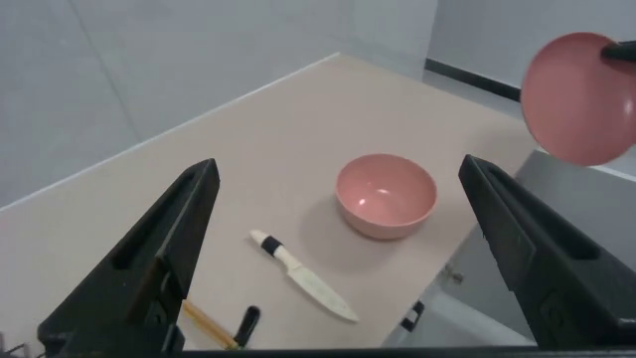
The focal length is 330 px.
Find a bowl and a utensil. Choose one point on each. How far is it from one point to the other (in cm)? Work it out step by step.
Bowl: pixel (385, 187), depth ~ 55.6 cm
Utensil: pixel (579, 84), depth ~ 45.3 cm
Difference in the image plane ~ 29.0 cm
Depth difference = 55.6 - 45.3 = 10.3 cm
Total distance = sqrt(difference in the image plane**2 + depth difference**2) = sqrt(29.0**2 + 10.3**2) = 30.8 cm
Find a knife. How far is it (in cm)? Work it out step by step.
Pixel: (310, 282)
Opposite edges: (252, 230), (353, 321)
Span in pixels = sqrt((353 - 252)**2 + (321 - 230)**2) = 136 px
Real span ~ 20.0 cm
Distance from the camera = focal length * real span / span in pixels = 330 * 20.0 / 136 = 48.5 cm
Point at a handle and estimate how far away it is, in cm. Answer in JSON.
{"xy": [270, 244], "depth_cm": 48.9}
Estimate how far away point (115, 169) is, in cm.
65.5
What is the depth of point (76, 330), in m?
0.064
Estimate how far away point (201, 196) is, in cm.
10.8
